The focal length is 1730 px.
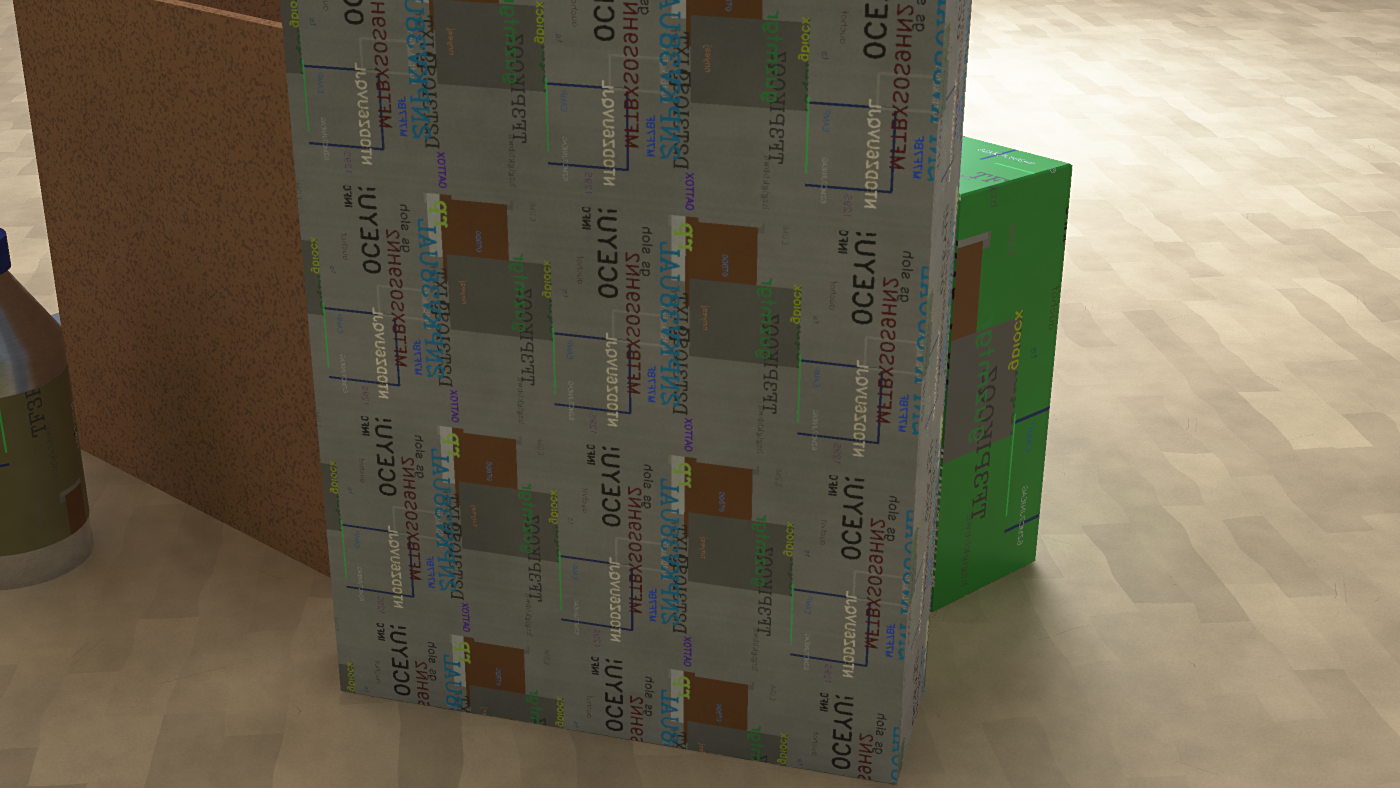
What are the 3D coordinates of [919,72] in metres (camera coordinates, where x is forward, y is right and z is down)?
(0.477, 0.061, -0.089)

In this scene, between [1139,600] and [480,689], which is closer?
[480,689]

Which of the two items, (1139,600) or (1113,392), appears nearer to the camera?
(1139,600)

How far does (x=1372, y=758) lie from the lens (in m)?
0.585

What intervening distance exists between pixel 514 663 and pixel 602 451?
0.091 metres

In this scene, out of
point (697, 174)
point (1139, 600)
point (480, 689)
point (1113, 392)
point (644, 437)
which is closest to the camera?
point (697, 174)

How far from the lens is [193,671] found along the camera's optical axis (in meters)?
0.629

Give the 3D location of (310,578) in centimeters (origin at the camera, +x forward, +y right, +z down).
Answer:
(69.3, -15.6, 7.4)

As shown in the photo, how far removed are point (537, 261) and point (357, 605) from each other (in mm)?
151

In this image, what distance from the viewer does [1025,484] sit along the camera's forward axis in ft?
2.254

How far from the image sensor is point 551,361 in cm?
54.3

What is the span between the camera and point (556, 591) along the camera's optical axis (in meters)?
0.575

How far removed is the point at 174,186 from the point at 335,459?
170 mm

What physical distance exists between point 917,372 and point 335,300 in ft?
0.618

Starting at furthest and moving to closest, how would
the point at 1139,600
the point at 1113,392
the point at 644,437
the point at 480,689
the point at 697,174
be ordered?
the point at 1113,392 → the point at 1139,600 → the point at 480,689 → the point at 644,437 → the point at 697,174

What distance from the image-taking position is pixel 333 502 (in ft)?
1.923

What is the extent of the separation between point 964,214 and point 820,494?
0.434 feet

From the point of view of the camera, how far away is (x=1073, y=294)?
1007 mm

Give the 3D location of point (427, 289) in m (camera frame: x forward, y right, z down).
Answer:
(0.545, -0.086, -0.033)

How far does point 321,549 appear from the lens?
2.268 ft

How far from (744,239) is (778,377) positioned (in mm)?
44

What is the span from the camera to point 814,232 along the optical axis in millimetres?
503

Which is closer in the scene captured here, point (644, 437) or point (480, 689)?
point (644, 437)
